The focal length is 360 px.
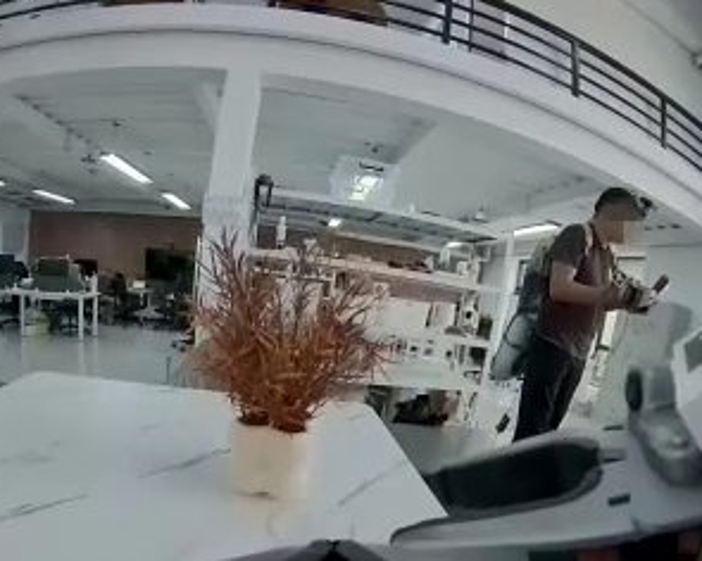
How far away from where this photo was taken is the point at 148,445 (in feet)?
1.271

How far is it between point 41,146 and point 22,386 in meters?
4.434

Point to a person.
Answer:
(591, 298)

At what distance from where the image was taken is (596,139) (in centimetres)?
280.4

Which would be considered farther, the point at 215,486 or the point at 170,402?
the point at 170,402

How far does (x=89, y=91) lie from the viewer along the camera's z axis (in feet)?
8.207

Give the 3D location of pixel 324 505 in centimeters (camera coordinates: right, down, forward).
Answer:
(-2.6, 23.3, 32.5)

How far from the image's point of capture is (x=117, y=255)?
471.1 cm

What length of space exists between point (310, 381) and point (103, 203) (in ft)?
18.697

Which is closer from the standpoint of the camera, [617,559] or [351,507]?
[617,559]

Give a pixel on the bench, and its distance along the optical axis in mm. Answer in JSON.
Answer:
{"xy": [17, 493], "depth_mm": 233}

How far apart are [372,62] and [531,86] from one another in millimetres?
1221

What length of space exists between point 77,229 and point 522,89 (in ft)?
18.451

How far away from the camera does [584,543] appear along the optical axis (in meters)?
0.087

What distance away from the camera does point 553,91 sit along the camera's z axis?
102.99 inches

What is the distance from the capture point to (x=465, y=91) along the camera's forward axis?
2529 mm

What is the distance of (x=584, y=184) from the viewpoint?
144.74 inches

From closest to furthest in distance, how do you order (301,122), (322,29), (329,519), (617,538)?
(617,538)
(329,519)
(322,29)
(301,122)

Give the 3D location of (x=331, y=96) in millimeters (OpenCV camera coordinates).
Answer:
(-124, -1335, 2556)
